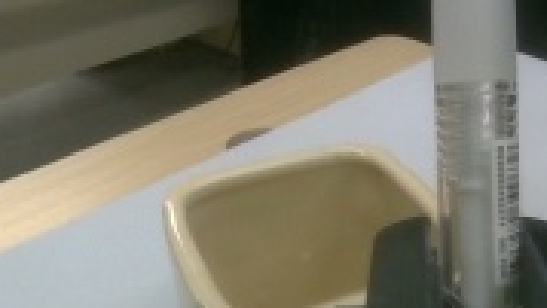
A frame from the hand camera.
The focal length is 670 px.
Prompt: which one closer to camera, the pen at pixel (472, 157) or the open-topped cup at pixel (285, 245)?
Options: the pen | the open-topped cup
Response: the pen

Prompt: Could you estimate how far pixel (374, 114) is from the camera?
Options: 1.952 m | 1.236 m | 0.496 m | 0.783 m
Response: 0.496 m

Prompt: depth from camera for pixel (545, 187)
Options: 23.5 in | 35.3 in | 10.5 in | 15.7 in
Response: 15.7 in

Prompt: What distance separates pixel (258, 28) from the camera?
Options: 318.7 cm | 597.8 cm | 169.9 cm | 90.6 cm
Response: 169.9 cm

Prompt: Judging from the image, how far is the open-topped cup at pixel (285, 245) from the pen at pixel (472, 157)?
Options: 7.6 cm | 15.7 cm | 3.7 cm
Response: 15.7 cm

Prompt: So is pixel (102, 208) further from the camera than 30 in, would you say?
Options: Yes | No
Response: No

